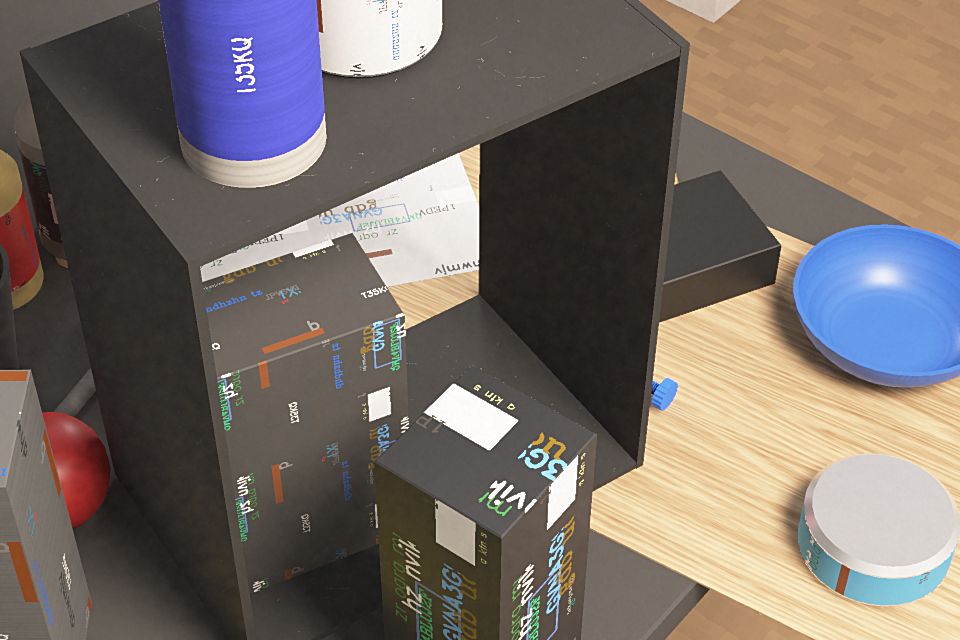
### The point at (903, 41) and the bowl at (884, 304): distance?
161.8 centimeters

### Which is further off, the box at (307, 402) or the bowl at (884, 304)?
the bowl

### depth of the can at (878, 529) relative to the point at (280, 191), how much more
21.9 centimeters

### which one is more distant the point at (42, 530) or the point at (746, 424)
the point at (746, 424)

### How far off is the point at (256, 253) from whoever took this picture?
117.8 centimeters

